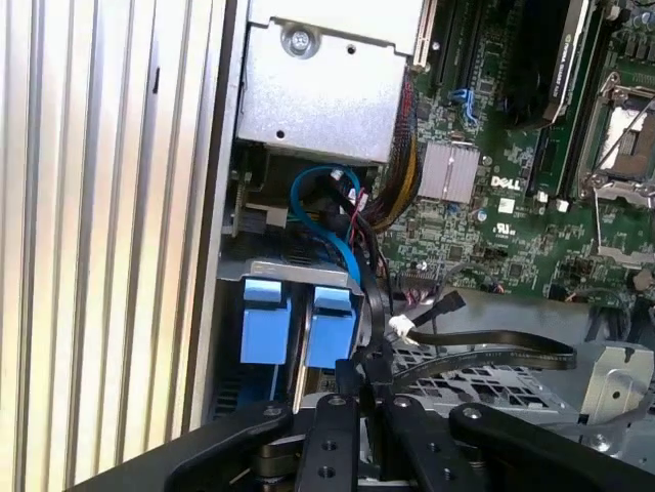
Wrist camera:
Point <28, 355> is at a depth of 0.33m.
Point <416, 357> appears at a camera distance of 0.34m.
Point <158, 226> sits 0.32m from the camera.
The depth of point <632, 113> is 0.33m.
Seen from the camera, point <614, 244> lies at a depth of 0.35m.
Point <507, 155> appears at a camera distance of 0.32m.
